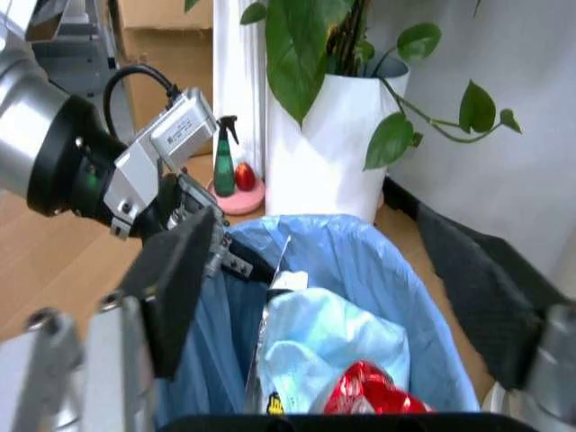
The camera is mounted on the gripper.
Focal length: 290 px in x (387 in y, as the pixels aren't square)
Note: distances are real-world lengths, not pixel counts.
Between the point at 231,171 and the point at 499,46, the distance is 84.1cm.
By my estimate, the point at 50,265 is 80.0cm from the camera.
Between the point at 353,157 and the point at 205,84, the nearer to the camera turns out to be the point at 353,157.
